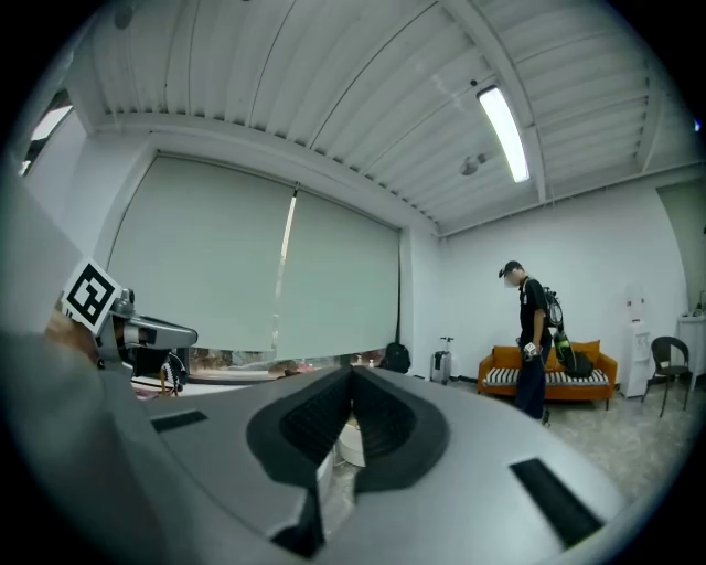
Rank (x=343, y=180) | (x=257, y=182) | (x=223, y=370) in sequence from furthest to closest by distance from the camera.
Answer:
(x=343, y=180) > (x=257, y=182) > (x=223, y=370)

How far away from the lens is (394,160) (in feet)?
5.55

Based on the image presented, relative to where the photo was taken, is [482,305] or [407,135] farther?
[482,305]

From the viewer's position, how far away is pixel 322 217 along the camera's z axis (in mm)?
1883

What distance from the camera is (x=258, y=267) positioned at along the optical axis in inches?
56.21

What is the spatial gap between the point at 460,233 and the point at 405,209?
134.1 cm

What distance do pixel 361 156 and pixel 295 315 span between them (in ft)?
6.29

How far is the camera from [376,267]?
2.30m

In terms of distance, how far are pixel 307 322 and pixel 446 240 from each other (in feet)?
9.87

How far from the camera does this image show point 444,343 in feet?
8.53

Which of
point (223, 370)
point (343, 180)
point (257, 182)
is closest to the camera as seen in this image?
point (223, 370)

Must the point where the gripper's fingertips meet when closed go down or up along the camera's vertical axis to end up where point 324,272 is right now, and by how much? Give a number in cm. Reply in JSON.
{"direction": "up", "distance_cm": 18.3}

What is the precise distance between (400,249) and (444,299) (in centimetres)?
128.3

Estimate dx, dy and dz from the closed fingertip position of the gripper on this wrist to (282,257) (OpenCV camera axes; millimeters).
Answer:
(-711, -314, 1466)

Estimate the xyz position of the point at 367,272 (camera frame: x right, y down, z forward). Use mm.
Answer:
(171, -156, 2194)

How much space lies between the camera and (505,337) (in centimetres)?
197.7

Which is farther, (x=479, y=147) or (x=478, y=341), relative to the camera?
(x=478, y=341)

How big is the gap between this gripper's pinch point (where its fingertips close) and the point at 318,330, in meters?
1.68

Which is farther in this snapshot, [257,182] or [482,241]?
[482,241]

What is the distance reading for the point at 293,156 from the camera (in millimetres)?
1440

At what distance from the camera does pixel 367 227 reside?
229.2 cm

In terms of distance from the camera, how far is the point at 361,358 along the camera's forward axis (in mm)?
2207

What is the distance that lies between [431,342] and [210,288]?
2.98 metres

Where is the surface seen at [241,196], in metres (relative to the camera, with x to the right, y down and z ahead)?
(-1.145, -0.873, 1.370)

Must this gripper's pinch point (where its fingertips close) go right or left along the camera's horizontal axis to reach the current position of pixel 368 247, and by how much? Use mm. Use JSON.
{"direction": "right", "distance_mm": 200}

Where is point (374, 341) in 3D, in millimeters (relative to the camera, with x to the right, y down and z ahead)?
(260, 771, 2144)

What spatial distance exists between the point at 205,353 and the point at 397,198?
9.957ft
